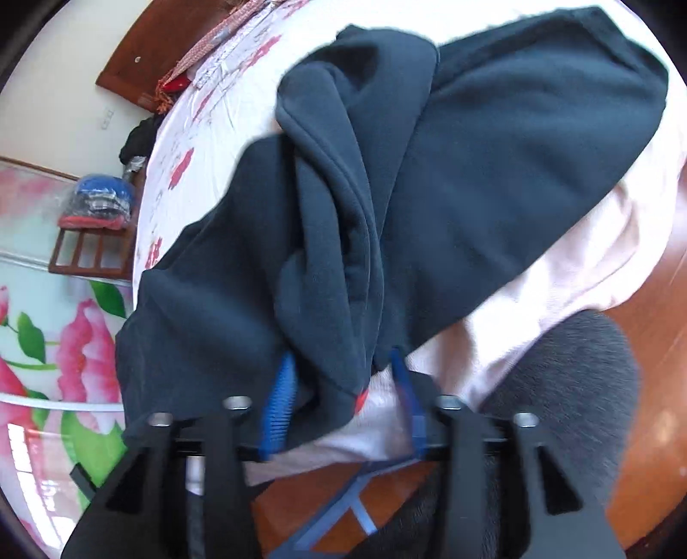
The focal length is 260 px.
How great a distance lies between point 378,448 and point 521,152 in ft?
0.702

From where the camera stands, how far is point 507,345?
12.0 centimetres

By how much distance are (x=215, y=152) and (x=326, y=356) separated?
1.214 feet

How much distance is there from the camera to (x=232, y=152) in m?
0.288

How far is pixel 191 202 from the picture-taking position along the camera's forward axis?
338 mm

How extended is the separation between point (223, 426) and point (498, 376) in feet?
0.436

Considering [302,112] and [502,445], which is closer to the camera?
[502,445]

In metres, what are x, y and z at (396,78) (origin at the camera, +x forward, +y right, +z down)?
(0.123, 0.032, -0.129)

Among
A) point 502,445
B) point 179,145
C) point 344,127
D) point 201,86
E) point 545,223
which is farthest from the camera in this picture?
point 201,86

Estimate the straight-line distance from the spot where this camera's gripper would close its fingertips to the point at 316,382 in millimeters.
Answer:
25

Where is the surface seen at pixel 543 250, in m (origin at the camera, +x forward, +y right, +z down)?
(0.101, 0.097, -0.018)

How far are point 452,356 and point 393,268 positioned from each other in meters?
0.057

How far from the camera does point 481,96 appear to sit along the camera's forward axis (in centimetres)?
11.1

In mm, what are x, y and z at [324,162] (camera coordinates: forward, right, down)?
(108, -9, -55)

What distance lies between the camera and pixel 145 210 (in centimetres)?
58.5

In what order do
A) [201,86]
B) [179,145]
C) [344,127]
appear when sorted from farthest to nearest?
[201,86] → [179,145] → [344,127]

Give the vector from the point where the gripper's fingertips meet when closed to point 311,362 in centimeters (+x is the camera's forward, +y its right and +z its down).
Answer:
(-2.3, -1.5, -0.6)

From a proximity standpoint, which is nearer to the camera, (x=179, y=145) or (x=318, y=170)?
(x=318, y=170)

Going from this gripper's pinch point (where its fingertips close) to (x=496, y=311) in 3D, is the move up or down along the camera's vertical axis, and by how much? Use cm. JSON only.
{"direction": "up", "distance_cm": 2.5}

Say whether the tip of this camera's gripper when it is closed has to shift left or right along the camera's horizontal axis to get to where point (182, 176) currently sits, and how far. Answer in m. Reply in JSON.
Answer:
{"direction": "left", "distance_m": 0.307}

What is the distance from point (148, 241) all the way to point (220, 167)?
0.330 m

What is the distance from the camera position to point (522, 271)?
0.105 meters

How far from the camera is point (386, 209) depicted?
0.134m

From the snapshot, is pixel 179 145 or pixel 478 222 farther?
pixel 179 145

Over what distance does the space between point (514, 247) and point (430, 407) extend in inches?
3.35

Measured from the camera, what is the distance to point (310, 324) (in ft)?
0.351

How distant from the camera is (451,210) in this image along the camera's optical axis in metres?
0.121
